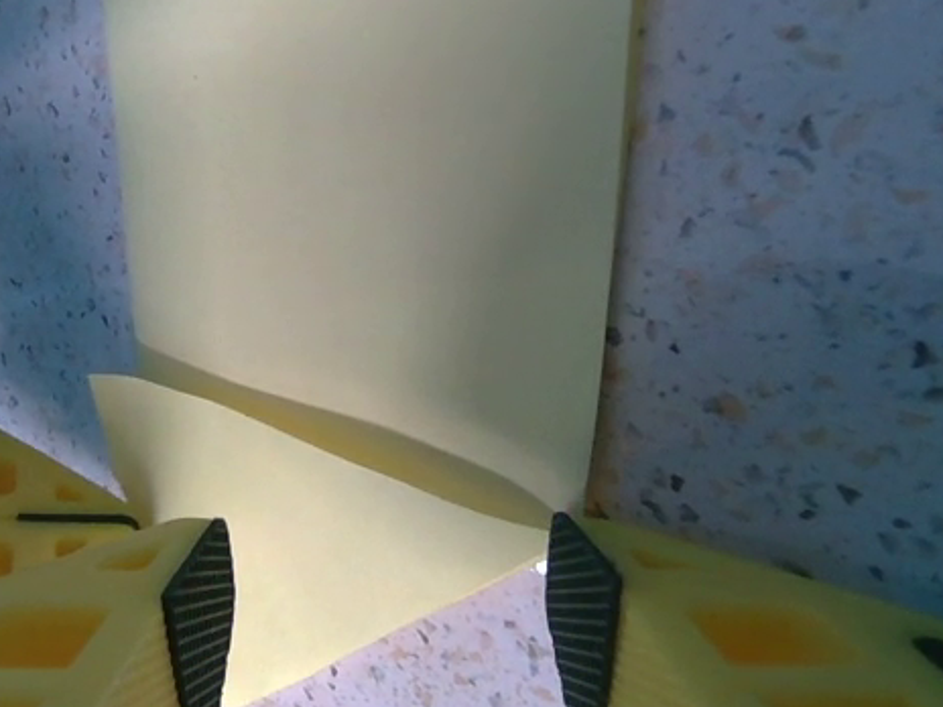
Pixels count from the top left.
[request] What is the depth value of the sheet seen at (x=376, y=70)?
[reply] 106 millimetres or so.
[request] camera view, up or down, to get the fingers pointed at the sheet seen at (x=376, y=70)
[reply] Up, toward the sheet seen at (x=376, y=70).
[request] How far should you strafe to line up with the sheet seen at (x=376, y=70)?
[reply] About 2 millimetres left.
